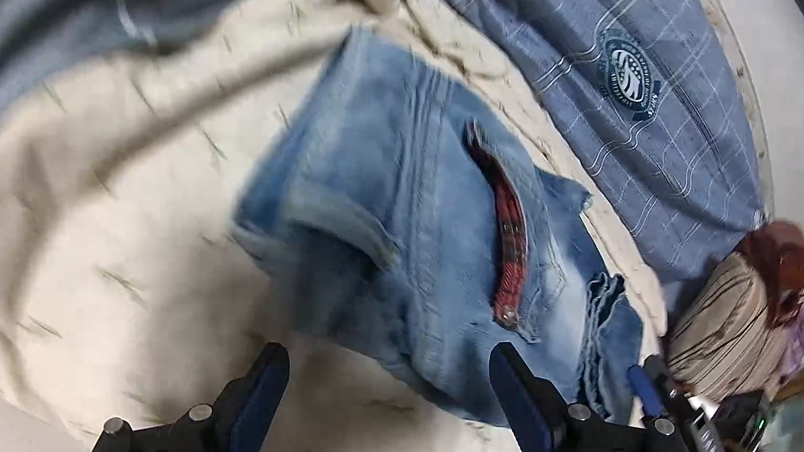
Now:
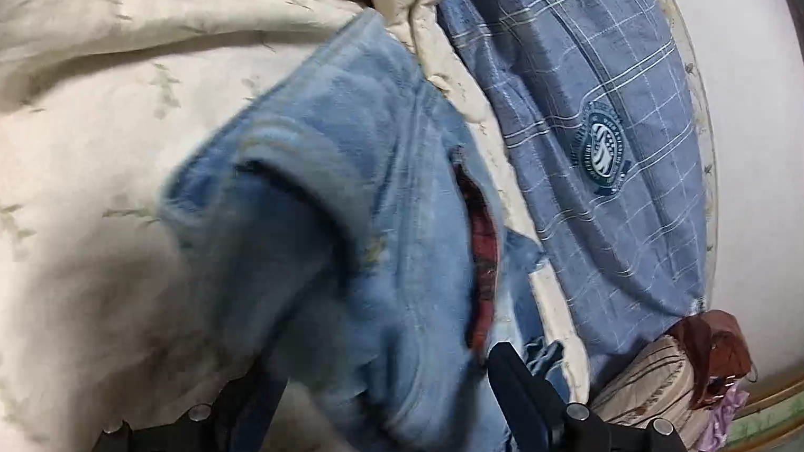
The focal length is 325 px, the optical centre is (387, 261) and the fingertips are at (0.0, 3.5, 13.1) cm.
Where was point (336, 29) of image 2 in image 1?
[337, 45]
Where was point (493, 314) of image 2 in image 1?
[526, 268]
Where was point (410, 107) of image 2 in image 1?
[412, 107]
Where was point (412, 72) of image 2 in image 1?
[411, 72]
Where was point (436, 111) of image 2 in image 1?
[440, 95]
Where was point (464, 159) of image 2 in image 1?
[478, 132]
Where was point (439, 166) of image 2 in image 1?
[447, 151]
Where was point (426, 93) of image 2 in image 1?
[430, 82]
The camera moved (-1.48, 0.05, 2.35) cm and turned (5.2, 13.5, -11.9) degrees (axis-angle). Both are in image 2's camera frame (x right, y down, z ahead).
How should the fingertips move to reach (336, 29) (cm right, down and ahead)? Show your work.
In image 1: (337, 45)
Lens distortion: too large to triangulate
Estimated depth ≈ 15.7 cm
Right of the camera ≈ -3.1 cm
Down from the camera ≈ -14.0 cm
Offset = (right, down, depth) − fingertips = (-3.1, -14.0, 15.7) − (0.0, 3.5, 13.1) = (-3.1, -17.5, 2.6) cm
If I closed now, would that point be between the fingertips? no
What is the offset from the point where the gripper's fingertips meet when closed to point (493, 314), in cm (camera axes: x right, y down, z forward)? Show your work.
In image 1: (526, 268)
Lens distortion: too large to triangulate
Estimated depth ≈ 13.7 cm
Right of the camera ≈ 4.7 cm
Down from the camera ≈ 2.3 cm
Offset = (right, down, depth) − fingertips = (4.7, 2.3, 13.7) − (0.0, 3.5, 13.1) = (4.7, -1.2, 0.6) cm
If I closed now, would that point be between the fingertips? maybe
